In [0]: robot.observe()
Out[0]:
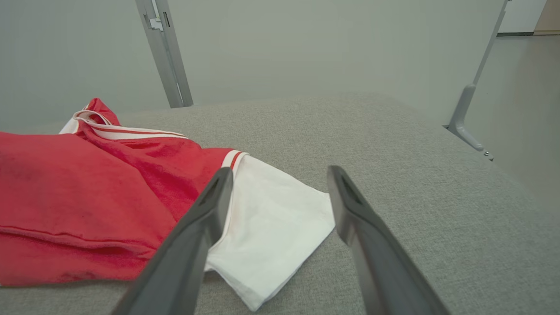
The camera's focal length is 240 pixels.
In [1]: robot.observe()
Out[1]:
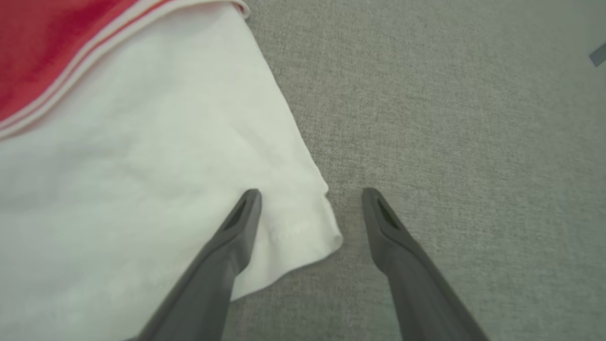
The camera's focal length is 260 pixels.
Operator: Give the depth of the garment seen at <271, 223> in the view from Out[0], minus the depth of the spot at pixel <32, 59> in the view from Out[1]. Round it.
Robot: 12 cm.
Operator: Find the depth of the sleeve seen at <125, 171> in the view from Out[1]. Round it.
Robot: Around 8 cm.
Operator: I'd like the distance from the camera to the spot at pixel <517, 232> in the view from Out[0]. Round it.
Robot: Around 21 cm.
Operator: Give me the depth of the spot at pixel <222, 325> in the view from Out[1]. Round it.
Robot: Around 7 cm.
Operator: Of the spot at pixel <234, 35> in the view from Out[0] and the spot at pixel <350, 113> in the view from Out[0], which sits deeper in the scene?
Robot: The spot at pixel <234, 35> in the view from Out[0].
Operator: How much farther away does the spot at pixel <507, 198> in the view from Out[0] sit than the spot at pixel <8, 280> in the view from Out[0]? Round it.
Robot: Around 8 cm.
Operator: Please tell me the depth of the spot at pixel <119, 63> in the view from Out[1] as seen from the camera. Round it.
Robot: Around 9 cm.
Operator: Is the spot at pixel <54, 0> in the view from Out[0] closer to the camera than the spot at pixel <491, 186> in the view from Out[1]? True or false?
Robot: False.
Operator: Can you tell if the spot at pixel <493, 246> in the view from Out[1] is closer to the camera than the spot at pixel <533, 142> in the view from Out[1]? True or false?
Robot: True.
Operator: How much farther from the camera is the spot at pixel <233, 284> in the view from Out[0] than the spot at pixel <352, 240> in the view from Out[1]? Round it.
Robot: 6 cm.
